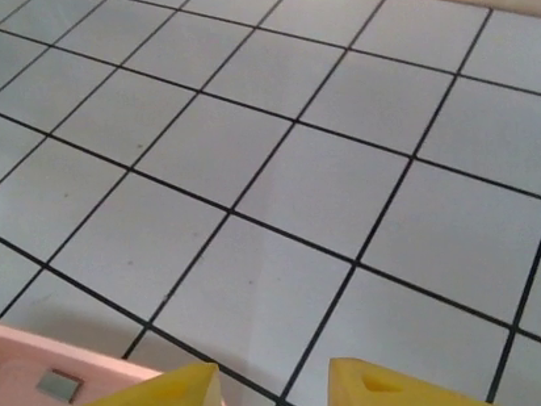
### Which has more distance from the camera: pixel (117, 318) or pixel (272, 150)?
(1) pixel (272, 150) (2) pixel (117, 318)
1

### With pixel (335, 179) as zero, what's the depth of pixel (112, 7)?
(1) 18.8 cm (2) 7.9 cm (3) 5.1 cm (4) 12.2 cm
1

### Check whether the distance from the camera to pixel (184, 289) is below 87 cm.
(1) No (2) Yes
2

### What's the camera's distance to pixel (116, 210)?
(1) 39.8 cm (2) 127.2 cm (3) 58.6 cm (4) 86.3 cm
1

### What's the 3D distance pixel (116, 210) to pixel (520, 171)?
(1) 29.8 cm (2) 6.2 cm (3) 13.6 cm
1

